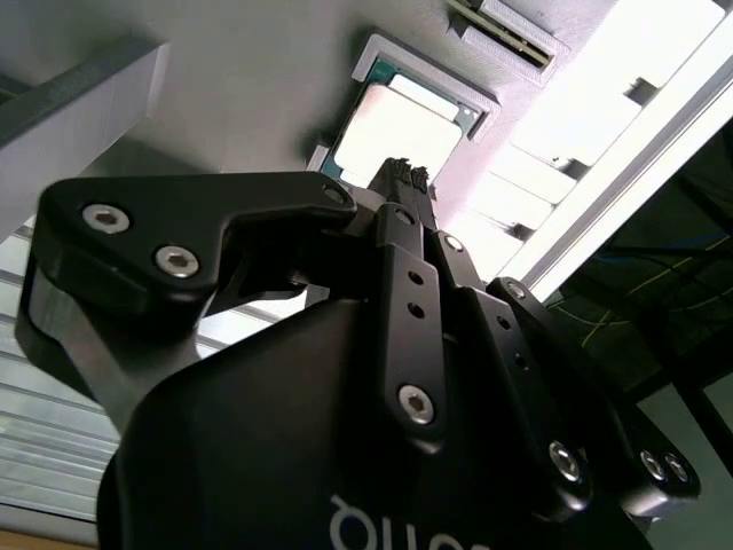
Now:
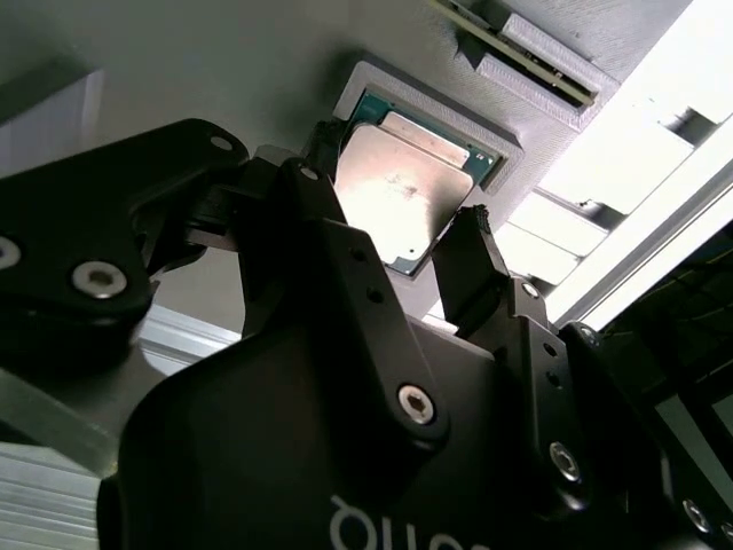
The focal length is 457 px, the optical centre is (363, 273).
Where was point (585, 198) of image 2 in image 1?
[557, 155]
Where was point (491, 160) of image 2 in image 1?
[476, 115]
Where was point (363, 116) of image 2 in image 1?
[375, 78]
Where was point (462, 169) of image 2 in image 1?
[453, 121]
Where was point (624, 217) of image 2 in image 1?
[589, 168]
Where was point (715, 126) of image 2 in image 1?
[657, 90]
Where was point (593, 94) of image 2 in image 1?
[550, 57]
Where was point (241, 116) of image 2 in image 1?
[277, 79]
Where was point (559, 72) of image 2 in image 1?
[524, 40]
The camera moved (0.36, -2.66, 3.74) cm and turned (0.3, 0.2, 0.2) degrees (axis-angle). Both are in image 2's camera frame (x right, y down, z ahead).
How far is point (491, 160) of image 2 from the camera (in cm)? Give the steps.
Match in image 1: (476, 115)
Lens distortion: small
With the camera's turn undone = (476, 115) rotated by (-0.3, -0.2, -0.2) degrees = (474, 117)
Parallax in y = 117 − 160 = -43 px
Pixels from centre = 117 − 273 = -156 px
Depth = (focal length × move down − pixels from centre × move ahead) ÷ parallax = (457 × (-2.66) − (-156) × 3.74) ÷ (-43) = (-1215.62 − (-583.44)) ÷ (-43) = -632.18 ÷ (-43) = 14.7 cm
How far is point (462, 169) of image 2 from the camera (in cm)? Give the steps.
Match in image 1: (453, 121)
Lens distortion: small
With the camera's turn undone = (453, 121) rotated by (-0.3, -0.2, -0.2) degrees = (451, 123)
Parallax in y = 123 − 169 = -46 px
Pixels from centre = 123 − 273 = -150 px
Depth = (focal length × move down − pixels from centre × move ahead) ÷ parallax = (457 × (-2.66) − (-150) × 3.74) ÷ (-46) = (-1215.62 − (-561)) ÷ (-46) = -654.62 ÷ (-46) = 14.2 cm
